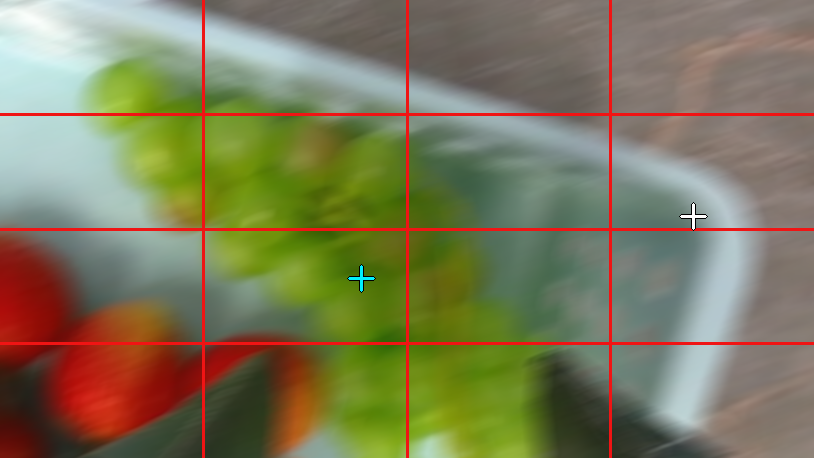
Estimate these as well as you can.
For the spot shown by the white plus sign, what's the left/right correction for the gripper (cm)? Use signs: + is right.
5.9

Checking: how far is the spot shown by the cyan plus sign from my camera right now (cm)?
18.5

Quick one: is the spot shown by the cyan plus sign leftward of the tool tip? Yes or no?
yes

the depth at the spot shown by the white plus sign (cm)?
14.5

